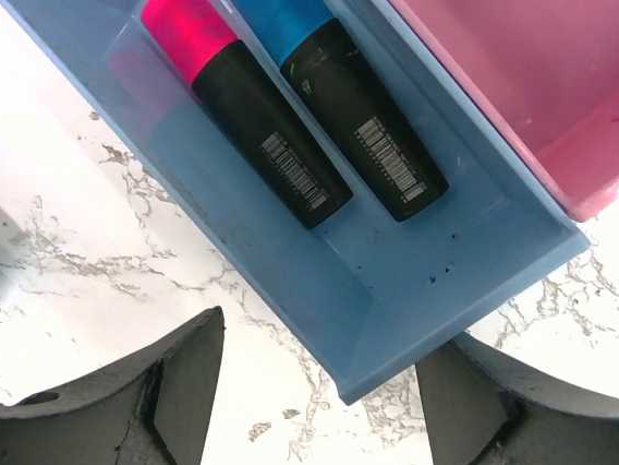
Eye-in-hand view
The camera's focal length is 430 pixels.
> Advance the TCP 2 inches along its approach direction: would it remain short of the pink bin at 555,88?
Yes.
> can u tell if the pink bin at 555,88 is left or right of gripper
Relative to the gripper, the pink bin at 555,88 is on the right.
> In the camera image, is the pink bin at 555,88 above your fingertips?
Yes.
